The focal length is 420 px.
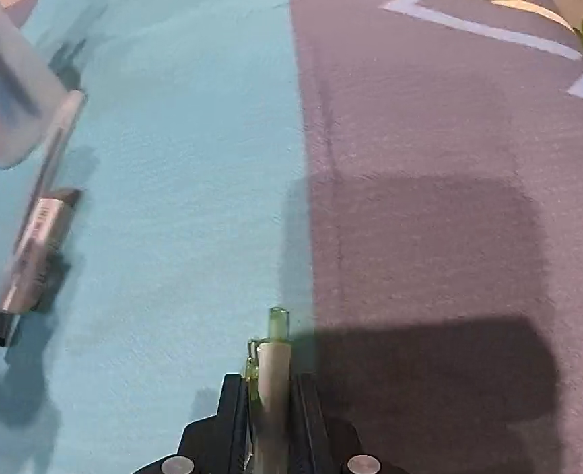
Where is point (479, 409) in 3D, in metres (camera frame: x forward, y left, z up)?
(0.110, -0.059, -0.051)

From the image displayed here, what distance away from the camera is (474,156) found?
148 millimetres

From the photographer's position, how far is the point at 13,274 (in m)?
0.16

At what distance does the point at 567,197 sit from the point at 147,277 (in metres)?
0.17

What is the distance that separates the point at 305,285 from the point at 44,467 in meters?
0.13

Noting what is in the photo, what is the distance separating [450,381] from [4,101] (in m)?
0.25

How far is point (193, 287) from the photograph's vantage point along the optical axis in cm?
14.7

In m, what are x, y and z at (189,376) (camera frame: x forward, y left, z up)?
(0.132, 0.034, -0.047)

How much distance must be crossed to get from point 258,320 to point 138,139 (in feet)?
0.36

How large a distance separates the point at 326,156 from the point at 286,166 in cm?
1.6

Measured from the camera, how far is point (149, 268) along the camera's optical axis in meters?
0.15

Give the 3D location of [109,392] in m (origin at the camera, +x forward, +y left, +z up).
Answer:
(0.134, 0.067, -0.056)

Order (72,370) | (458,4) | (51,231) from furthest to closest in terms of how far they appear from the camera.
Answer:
(458,4) > (51,231) > (72,370)

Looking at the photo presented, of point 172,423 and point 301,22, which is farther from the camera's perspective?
point 301,22

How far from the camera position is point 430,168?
14.9cm

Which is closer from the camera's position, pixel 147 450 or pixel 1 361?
pixel 147 450

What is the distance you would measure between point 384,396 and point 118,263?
0.372ft

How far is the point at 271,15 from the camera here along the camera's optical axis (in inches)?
8.20

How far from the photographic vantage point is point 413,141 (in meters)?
0.16

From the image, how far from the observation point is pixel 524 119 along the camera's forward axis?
0.498 feet

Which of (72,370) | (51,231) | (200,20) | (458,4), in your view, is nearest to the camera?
(72,370)

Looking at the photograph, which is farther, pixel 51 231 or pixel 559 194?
pixel 51 231

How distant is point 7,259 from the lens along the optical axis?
0.17 m
